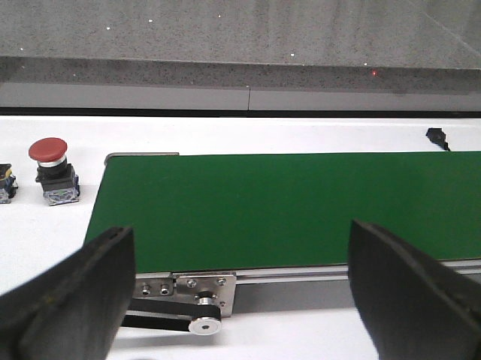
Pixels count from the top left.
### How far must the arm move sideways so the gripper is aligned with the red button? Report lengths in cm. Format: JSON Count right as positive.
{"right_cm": -20.3}

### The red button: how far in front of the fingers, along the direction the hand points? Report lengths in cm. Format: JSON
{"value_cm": 29.0}

